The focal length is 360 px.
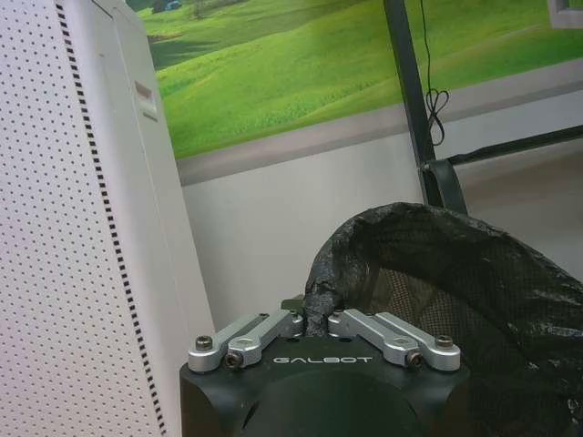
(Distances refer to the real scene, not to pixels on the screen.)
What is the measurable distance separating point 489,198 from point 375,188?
0.324 meters

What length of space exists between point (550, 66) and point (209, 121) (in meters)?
0.981

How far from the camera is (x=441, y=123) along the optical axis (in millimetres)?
1004

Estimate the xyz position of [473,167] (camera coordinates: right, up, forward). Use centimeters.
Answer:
(51.7, 16.5, 101.8)

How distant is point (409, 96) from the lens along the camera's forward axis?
0.891 m

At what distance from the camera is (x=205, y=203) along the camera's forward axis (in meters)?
1.118

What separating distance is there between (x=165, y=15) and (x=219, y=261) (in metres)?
0.773

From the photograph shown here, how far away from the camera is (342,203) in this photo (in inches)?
42.22

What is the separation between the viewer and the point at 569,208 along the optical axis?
1003 mm

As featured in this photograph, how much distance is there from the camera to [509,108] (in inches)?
39.38

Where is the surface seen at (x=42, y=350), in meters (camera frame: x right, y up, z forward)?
(-0.430, -0.216, 0.616)

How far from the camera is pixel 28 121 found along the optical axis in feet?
1.940

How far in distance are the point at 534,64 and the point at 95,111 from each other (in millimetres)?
1101

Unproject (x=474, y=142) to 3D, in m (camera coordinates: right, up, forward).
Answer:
(0.520, 0.235, 1.018)

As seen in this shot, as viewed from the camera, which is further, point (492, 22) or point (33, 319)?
point (492, 22)

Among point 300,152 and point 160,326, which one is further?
point 300,152

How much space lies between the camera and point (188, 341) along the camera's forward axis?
2.334 feet

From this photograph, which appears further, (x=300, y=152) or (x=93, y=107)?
(x=300, y=152)

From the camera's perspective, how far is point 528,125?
99.9 cm

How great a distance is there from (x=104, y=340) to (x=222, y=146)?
667mm

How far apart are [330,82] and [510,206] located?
0.630 meters
